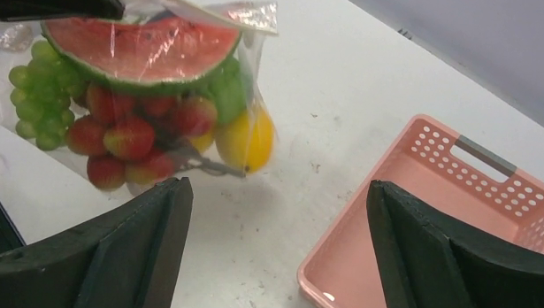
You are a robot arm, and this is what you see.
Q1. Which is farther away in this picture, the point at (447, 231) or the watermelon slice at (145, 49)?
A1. It's the watermelon slice at (145, 49).

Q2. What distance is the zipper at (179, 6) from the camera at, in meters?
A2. 0.267 meters or so.

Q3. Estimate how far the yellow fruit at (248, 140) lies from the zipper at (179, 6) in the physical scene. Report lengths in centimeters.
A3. Around 14.7 centimeters.

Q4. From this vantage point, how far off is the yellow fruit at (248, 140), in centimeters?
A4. Somewhere near 37.5 centimeters.

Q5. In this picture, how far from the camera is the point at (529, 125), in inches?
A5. Around 24.5 inches.

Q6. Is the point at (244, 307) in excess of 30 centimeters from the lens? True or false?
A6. true

